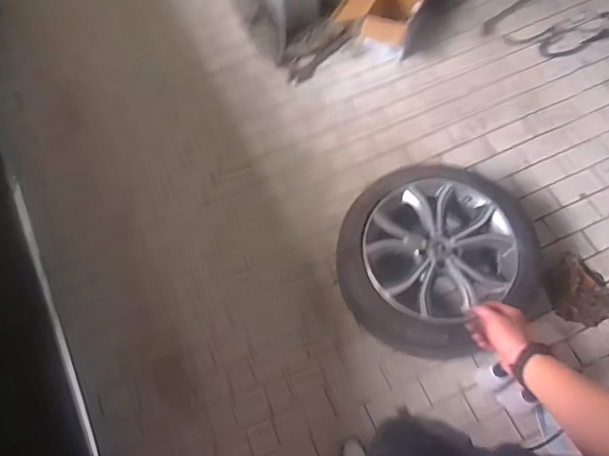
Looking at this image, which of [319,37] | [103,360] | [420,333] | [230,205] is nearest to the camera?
[420,333]

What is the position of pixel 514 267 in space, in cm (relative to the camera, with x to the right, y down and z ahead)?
(67.4, 12.7, 156.3)

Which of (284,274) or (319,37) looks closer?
(284,274)

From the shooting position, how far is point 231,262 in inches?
72.93

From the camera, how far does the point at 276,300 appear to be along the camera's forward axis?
1.747 m

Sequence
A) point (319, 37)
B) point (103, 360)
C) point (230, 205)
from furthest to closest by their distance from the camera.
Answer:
point (319, 37), point (230, 205), point (103, 360)

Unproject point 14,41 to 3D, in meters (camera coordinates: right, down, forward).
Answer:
(-1.351, -0.870, 2.267)

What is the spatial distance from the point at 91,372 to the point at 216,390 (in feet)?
1.420

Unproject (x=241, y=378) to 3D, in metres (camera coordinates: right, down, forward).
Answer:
(-0.210, 0.508, 1.636)

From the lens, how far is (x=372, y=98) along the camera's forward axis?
6.708 feet

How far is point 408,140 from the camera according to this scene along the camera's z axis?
6.620 ft

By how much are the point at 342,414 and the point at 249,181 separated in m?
0.953

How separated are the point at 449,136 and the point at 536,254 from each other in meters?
0.650

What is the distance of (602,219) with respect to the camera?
6.080 ft

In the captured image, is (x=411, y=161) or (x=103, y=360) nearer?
(x=103, y=360)

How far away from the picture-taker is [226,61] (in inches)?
84.68

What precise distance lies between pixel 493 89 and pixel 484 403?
125.6 centimetres

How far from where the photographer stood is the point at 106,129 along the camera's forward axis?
2.018m

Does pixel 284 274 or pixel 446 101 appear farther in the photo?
pixel 446 101

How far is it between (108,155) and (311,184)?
84.9cm

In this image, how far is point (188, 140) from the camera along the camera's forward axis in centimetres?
204.1

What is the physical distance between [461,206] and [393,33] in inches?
34.46

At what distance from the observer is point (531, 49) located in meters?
2.096
